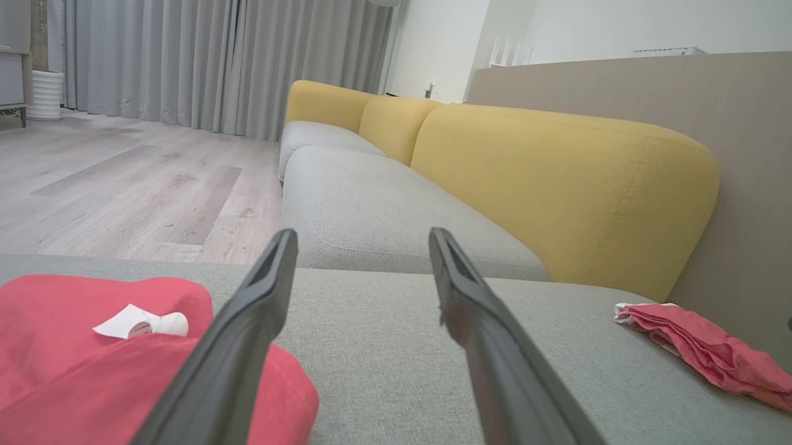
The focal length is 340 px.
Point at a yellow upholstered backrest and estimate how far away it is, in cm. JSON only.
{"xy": [597, 186], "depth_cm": 71.4}
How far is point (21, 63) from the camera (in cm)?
194.8
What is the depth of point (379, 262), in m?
0.636
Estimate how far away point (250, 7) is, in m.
3.002
